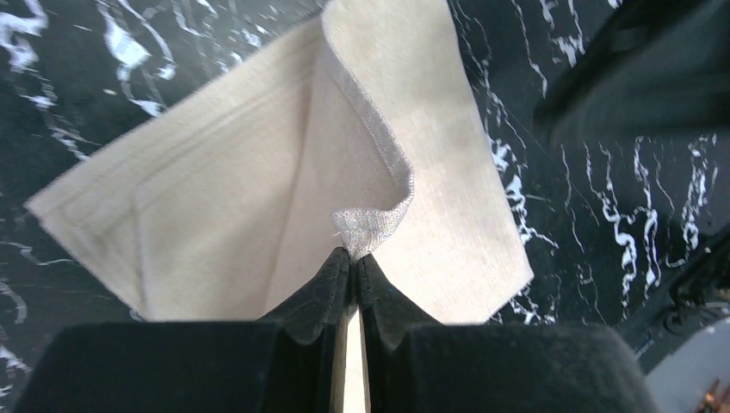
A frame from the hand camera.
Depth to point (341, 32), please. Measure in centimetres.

21.5 cm

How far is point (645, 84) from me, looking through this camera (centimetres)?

15.8 cm

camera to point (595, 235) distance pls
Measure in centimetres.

36.4 cm

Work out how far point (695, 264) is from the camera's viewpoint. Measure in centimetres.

46.0 cm

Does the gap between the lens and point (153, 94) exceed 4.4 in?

yep

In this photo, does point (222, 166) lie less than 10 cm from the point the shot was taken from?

nope

